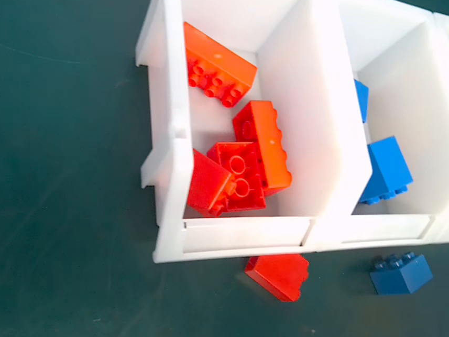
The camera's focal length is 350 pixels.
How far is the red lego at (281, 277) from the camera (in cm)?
26.2
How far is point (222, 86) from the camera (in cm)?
26.7
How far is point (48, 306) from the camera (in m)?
0.205
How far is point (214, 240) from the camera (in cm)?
21.3
